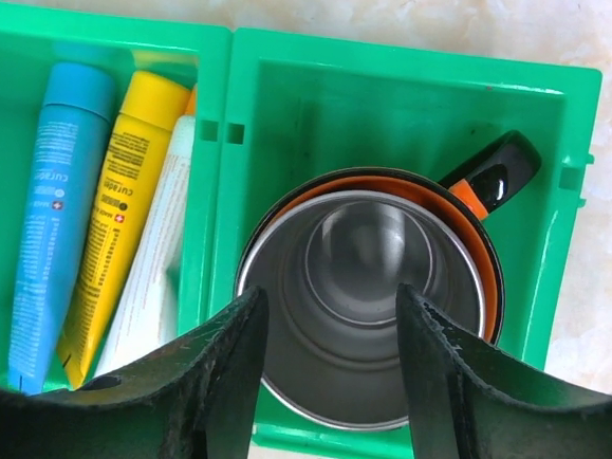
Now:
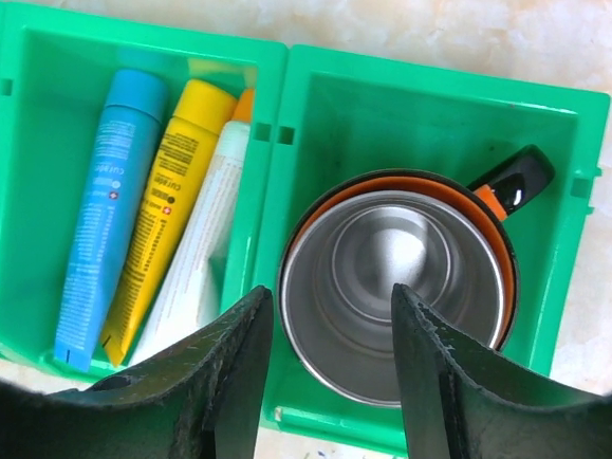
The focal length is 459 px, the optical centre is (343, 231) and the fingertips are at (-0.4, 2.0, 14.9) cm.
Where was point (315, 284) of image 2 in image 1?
[282, 291]
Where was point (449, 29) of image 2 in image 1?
[422, 0]
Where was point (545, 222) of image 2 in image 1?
[533, 215]
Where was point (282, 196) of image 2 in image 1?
[235, 201]
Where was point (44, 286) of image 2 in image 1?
out of view
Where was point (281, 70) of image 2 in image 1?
[225, 60]
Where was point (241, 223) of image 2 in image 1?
[193, 233]
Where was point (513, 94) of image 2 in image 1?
[492, 75]
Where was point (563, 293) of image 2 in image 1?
[556, 288]
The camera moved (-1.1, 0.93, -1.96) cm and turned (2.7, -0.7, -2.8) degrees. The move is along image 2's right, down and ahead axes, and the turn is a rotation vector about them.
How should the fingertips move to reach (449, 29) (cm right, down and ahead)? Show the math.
In image 1: (422, 0)
Lens distortion: small
With the camera's turn undone = (422, 0) rotated by (-2.7, 0.7, 2.8) degrees = (436, 30)
Shift in x = 436 - 449 = -13 px
Pixels from centre = 436 - 343 = 93 px
Depth = (focal length × move right - pixels from centre × move ahead) / shift = (459 × (-1.1) - 93 × (-1.96)) / (-13) = (-504.9 - (-182.28)) / (-13) = -322.62 / (-13) = 24.8 cm
Right of the camera = (x - centre x) × depth / focal length = (449 - 343) × 24.8 / 459 = 5.7 cm
Down from the camera = (y - centre y) × depth / focal length = (29 - 231) × 24.8 / 459 = -10.9 cm
From the fingertips = (right, down, depth) - fingertips = (5.7, -10.9, 24.8) - (-0.4, 2.0, 14.9) = (6.1, -12.9, 9.9) cm
Would closing now pinch that exact spot? no
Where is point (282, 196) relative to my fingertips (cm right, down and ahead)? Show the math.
In image 1: (235, 201)
Lens distortion: small
With the camera's turn undone = (235, 201) rotated by (-2.7, 0.7, 2.8) degrees = (242, 218)
Shift in x = 242 - 282 = -40 px
Pixels from centre = 242 - 343 = -101 px
Depth = (focal length × move right - pixels from centre × move ahead) / shift = (459 × (-1.1) - (-101) × (-1.96)) / (-40) = (-504.9 - 197.96) / (-40) = -702.86 / (-40) = 17.6 cm
Right of the camera = (x - centre x) × depth / focal length = (282 - 343) × 17.6 / 459 = -2.3 cm
Down from the camera = (y - centre y) × depth / focal length = (196 - 231) × 17.6 / 459 = -1.3 cm
From the fingertips = (right, down, depth) - fingertips = (-2.3, -1.3, 17.6) - (-0.4, 2.0, 14.9) = (-1.9, -3.3, 2.7) cm
Would closing now pinch that exact spot? no
